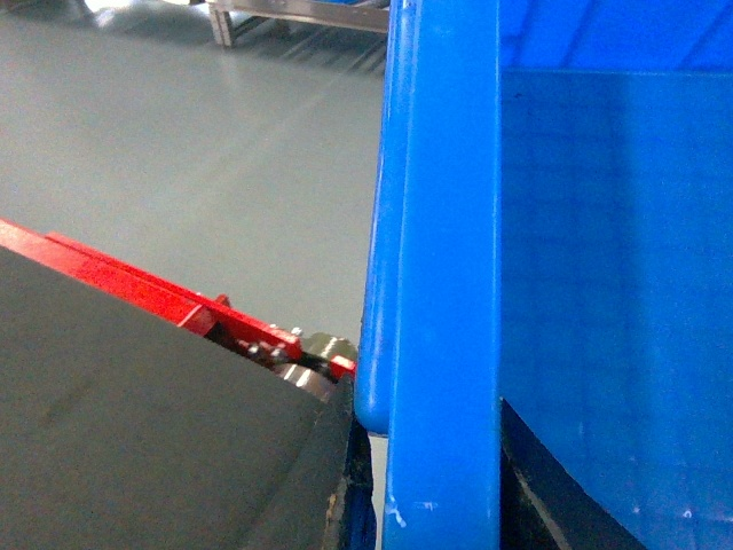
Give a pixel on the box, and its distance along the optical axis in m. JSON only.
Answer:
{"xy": [442, 285], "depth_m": 0.070}

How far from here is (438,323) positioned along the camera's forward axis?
6.9 cm

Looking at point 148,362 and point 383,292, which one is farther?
point 148,362

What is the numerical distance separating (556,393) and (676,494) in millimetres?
64

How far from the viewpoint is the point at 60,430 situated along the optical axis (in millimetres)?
368

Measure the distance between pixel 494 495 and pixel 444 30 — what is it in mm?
78

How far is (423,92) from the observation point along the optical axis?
7.8 centimetres

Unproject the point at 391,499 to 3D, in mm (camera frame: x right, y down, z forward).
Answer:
(2, 28, 60)

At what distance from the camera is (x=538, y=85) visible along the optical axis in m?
0.268

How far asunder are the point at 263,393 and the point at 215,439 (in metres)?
0.052

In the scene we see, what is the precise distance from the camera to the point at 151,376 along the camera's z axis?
402 millimetres

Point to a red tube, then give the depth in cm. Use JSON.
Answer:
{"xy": [139, 285], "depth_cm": 50.2}

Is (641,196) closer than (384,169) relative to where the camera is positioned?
No

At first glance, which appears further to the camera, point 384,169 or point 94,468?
point 94,468

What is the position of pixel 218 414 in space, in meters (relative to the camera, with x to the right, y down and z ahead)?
(-0.130, 0.105, 0.378)

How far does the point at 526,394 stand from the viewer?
0.726ft

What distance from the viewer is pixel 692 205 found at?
24.1 cm

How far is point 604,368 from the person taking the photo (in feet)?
0.730

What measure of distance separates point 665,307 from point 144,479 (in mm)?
363
